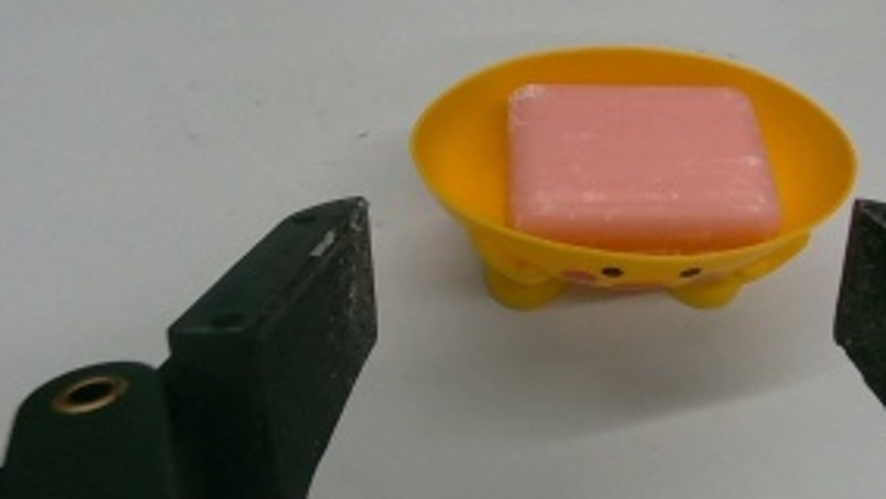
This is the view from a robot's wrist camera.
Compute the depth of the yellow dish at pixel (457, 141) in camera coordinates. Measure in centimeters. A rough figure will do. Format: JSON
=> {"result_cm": 20}
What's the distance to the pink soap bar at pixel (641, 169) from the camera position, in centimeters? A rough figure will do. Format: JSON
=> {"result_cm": 19}
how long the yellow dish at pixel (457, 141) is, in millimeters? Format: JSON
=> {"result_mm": 123}
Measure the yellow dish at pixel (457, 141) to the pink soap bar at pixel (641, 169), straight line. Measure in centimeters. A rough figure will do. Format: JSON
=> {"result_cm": 6}
